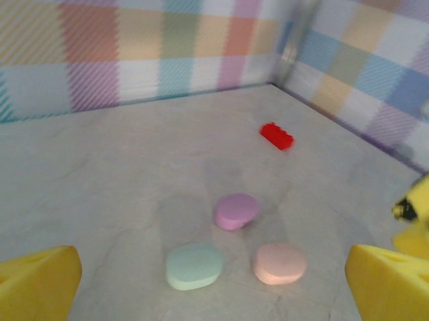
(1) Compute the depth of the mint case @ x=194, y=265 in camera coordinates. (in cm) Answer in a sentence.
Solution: Relative to the camera, the mint case @ x=194, y=265 sits at a depth of 25.9 centimetres.
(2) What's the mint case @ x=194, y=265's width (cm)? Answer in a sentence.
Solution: Side to side, the width of the mint case @ x=194, y=265 is about 5.9 centimetres.
